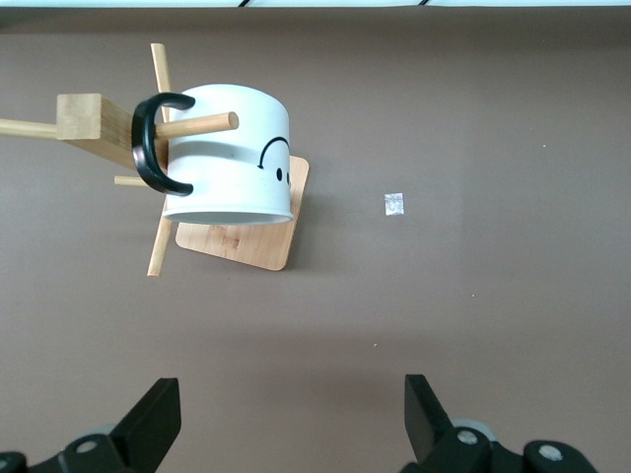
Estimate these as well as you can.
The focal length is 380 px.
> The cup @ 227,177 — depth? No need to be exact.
It's roughly 10 inches from the lens.
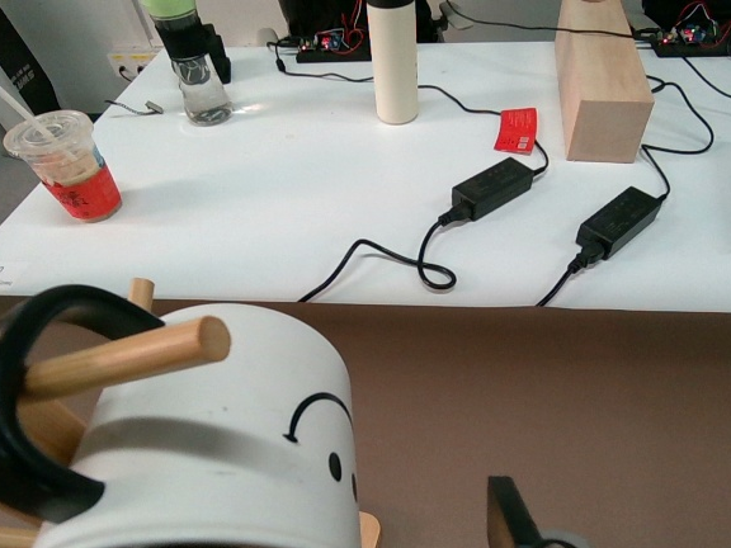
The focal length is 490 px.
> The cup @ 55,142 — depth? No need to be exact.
It's roughly 23 inches from the lens.
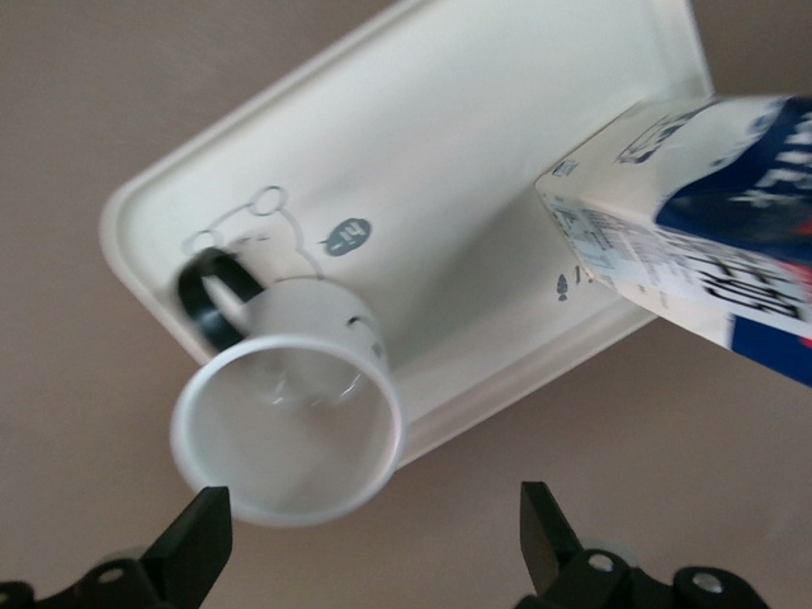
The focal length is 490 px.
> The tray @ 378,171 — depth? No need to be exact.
It's roughly 10 inches from the lens.
